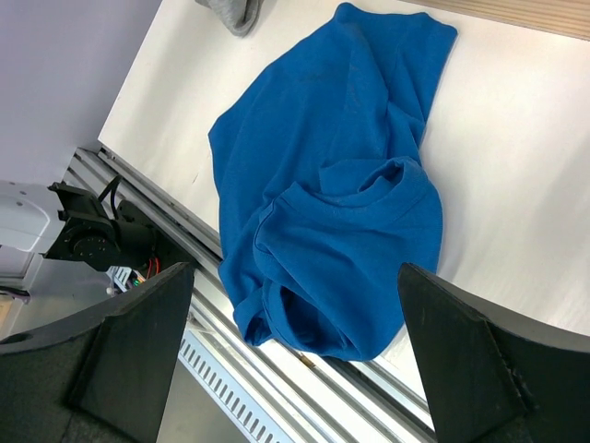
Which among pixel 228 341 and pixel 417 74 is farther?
pixel 228 341

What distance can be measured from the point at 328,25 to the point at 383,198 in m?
0.25

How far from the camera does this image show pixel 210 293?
45.9 cm

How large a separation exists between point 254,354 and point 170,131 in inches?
14.15

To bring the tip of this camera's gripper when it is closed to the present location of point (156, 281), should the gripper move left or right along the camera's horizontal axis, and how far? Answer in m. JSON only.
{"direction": "left", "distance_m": 0.047}

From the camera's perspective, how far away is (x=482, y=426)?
8.4cm

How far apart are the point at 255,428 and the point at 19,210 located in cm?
33.3

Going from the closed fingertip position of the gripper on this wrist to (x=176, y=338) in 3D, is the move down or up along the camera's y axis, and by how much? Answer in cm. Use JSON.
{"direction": "down", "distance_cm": 2.2}

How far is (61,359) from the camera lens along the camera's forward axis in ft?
0.22

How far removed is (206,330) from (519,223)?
0.36m

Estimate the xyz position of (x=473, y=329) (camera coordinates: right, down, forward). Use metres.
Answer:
(0.043, 0.026, 0.088)

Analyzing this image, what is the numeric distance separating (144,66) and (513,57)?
1.855 feet

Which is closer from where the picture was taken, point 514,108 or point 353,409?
point 514,108

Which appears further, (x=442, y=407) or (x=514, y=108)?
(x=514, y=108)

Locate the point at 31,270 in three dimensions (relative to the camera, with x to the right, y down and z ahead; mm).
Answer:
(-521, 88, 696)

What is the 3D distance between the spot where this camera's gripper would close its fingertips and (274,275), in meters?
0.20

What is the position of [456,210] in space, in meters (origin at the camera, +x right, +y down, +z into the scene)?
(0.145, -0.013, 0.329)

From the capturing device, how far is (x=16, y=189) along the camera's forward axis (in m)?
0.36

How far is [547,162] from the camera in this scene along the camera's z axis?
0.30m

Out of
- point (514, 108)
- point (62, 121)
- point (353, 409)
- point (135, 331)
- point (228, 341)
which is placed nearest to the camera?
point (135, 331)

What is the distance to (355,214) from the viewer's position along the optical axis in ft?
1.10

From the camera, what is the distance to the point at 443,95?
13.88 inches

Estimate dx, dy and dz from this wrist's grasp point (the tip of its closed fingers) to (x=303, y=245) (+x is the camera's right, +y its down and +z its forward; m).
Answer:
(0.007, 0.000, 0.194)

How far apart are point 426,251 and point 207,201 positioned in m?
0.30

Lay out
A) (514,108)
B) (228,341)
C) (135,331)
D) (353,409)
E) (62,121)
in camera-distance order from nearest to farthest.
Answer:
(135,331) → (514,108) → (353,409) → (228,341) → (62,121)

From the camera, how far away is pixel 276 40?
476 mm

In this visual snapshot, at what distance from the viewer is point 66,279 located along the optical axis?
2.079 ft
